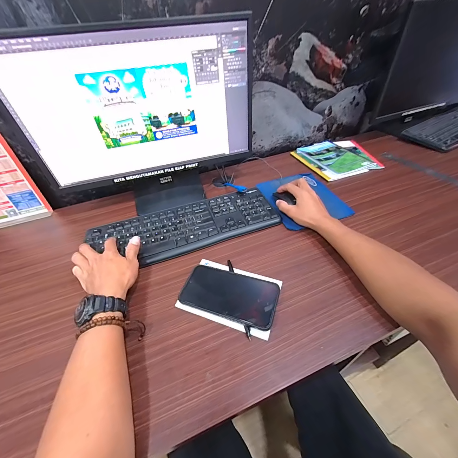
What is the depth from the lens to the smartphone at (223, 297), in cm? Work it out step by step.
Opposite edges: (184, 283), (275, 310)
Real size across the view ~ 16.0 cm
Apparent size = sqrt((275 - 184)**2 + (310 - 283)**2) = 95 px
Focal length ~ 220 px
Depth = focal length * real size / apparent size = 220 * 16.0 / 95 = 37.1 cm
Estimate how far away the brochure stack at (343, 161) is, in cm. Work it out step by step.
Opposite edges: (290, 153), (384, 167)
Real size across the view ~ 31.1 cm
Apparent size = sqrt((384 - 290)**2 + (167 - 153)**2) = 95 px
Depth = focal length * real size / apparent size = 220 * 31.1 / 95 = 72.0 cm
